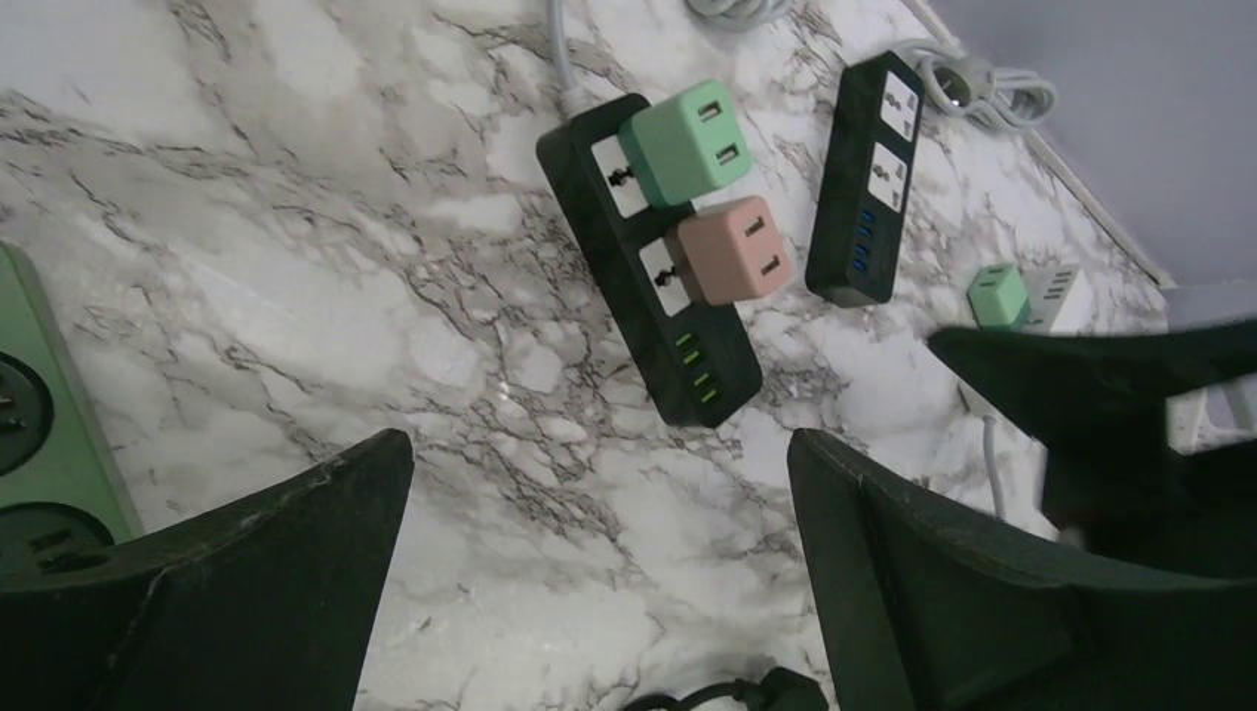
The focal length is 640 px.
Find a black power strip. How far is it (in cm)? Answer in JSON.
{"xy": [687, 339], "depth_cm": 30.6}
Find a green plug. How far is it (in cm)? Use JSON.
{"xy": [682, 141], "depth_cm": 25.5}
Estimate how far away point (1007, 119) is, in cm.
51.7
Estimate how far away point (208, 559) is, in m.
0.076
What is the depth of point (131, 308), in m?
0.208
